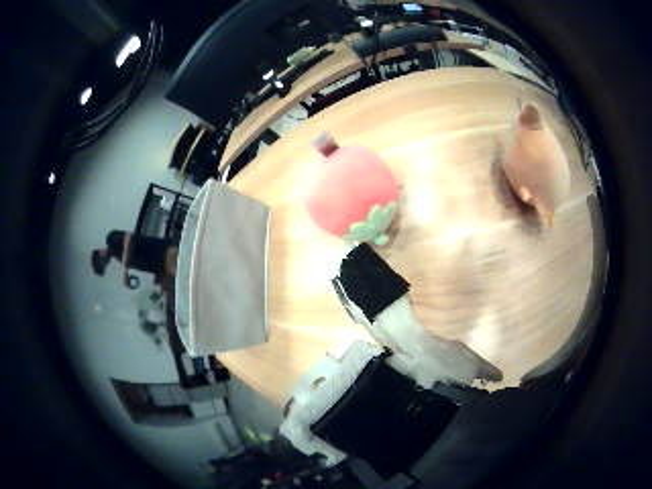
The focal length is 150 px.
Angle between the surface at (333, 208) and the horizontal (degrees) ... 40°
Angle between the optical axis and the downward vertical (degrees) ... 35°
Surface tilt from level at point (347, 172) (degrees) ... 21°
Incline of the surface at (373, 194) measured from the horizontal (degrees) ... 42°
